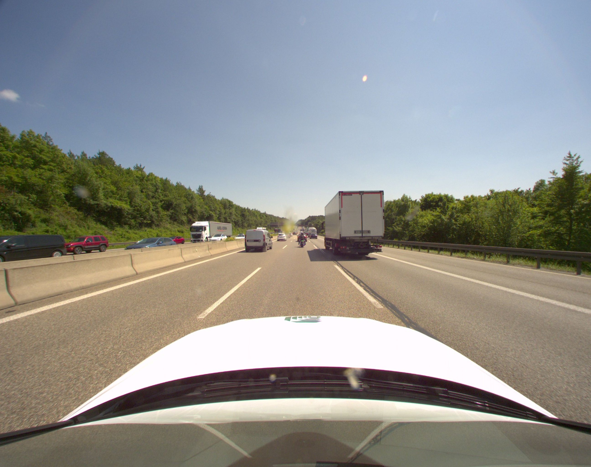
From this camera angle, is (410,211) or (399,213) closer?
(410,211)

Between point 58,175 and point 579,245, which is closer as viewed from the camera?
point 579,245

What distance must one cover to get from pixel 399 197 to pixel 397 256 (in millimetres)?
26758

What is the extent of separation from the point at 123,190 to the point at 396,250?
5413 cm

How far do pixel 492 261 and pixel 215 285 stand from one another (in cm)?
1313

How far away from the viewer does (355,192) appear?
12.3m

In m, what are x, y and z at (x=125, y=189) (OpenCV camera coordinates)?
(-35.95, -8.73, 45.78)

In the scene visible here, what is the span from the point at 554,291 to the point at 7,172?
1964 inches

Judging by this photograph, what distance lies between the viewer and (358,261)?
1179cm

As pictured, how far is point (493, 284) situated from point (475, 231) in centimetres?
2049

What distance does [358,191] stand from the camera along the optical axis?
12.3 metres

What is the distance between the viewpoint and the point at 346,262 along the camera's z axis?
11.6 metres

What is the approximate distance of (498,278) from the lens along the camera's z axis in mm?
6946

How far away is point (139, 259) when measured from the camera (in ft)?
29.0

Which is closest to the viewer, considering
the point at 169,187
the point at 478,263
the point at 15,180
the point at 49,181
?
the point at 478,263

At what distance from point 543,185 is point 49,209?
6931cm

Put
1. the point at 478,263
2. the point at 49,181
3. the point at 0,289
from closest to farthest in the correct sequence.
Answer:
1. the point at 0,289
2. the point at 478,263
3. the point at 49,181

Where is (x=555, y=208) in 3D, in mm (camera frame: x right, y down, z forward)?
(19200, -1762, 16585)

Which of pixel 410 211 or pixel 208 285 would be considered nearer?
pixel 208 285

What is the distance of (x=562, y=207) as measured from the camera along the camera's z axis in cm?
1604

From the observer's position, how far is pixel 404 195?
36858 mm

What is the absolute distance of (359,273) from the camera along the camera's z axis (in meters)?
8.29

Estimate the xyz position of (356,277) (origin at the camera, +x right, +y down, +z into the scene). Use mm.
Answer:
(1904, 1509, 7440)
